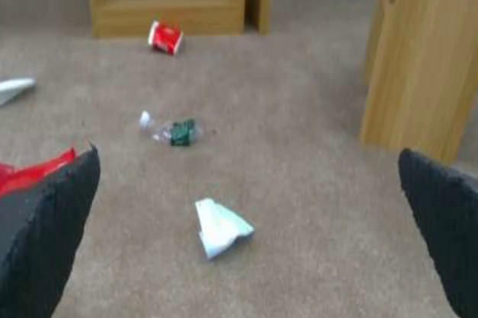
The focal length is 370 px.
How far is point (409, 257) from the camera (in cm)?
72.1
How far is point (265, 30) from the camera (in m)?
1.489
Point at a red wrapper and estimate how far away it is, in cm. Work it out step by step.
Pixel: (165, 39)
Opposite edges: (150, 33), (180, 44)
Size in pixels = √((180 - 150)² + (44 - 33)²) = 32 px
Real size ≈ 11.3 cm
Depth = focal length · real size / size in pixels = 370 · 11.3 / 32 = 130.7 cm
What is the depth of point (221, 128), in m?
1.009
